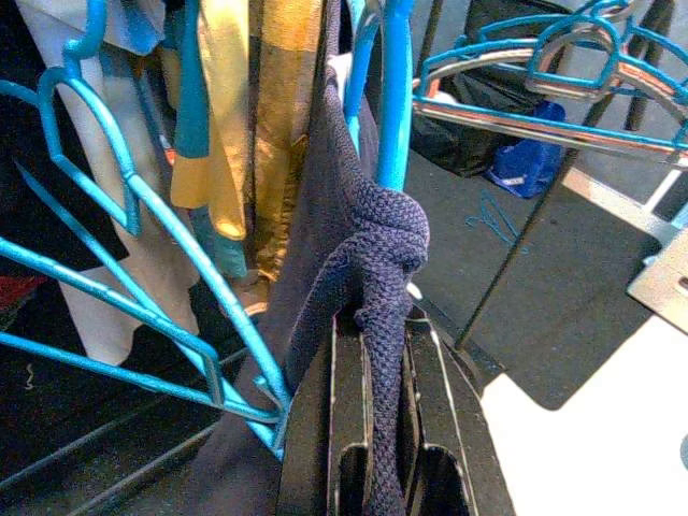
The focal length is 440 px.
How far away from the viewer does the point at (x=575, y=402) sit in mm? 1001
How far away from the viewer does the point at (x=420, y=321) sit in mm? 85
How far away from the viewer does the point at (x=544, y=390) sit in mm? 1018
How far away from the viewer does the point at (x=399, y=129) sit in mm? 105
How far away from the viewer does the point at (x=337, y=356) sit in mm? 76
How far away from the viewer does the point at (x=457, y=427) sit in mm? 68
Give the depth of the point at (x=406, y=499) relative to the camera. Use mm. 73
